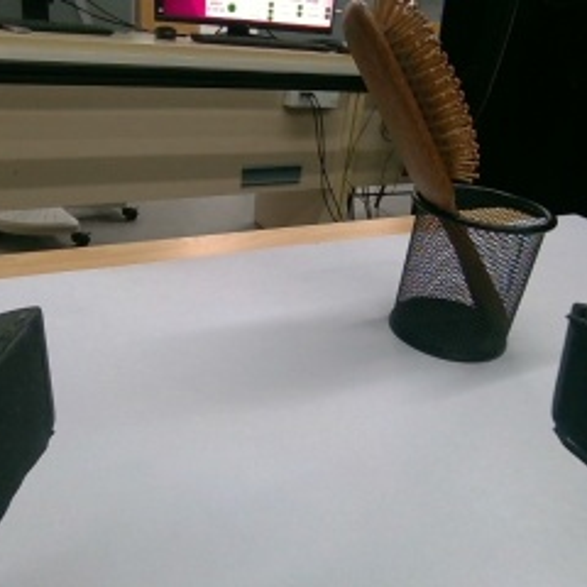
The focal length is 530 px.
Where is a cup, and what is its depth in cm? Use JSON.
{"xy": [473, 250], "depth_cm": 31.9}
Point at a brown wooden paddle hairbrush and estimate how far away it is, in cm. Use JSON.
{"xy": [404, 67], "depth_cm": 28.4}
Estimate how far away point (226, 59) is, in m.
1.428
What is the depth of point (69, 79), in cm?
101.9
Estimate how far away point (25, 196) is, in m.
1.410
